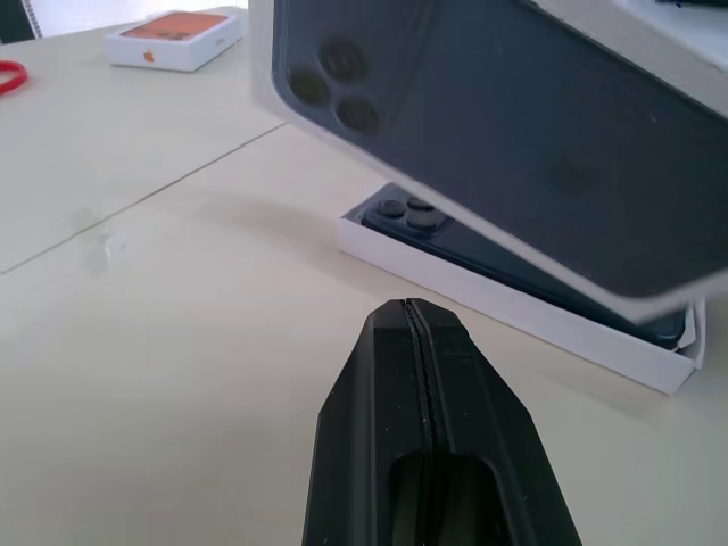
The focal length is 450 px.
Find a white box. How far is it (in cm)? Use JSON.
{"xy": [167, 54], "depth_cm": 47.8}
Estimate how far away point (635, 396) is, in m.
0.19
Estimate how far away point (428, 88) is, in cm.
12.1
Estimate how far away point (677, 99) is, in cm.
9.9
